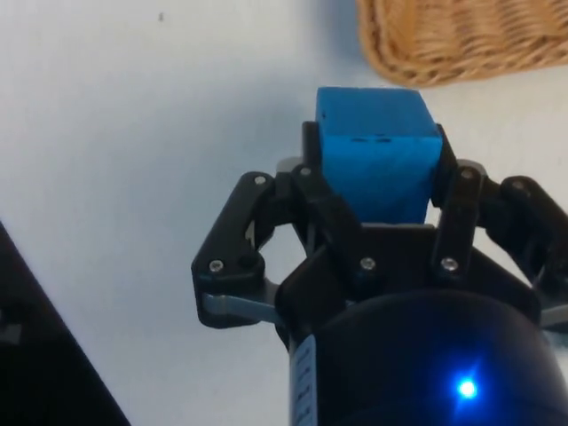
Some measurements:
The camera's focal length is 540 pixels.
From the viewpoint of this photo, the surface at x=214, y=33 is 331 millimetres away.
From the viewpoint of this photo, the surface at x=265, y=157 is 382 millimetres away.
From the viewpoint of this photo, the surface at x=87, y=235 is 418 millimetres away.
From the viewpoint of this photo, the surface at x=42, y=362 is 1557 millimetres away.
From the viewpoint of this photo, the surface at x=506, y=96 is 362 millimetres away.
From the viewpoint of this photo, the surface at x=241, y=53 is 339 millimetres away.
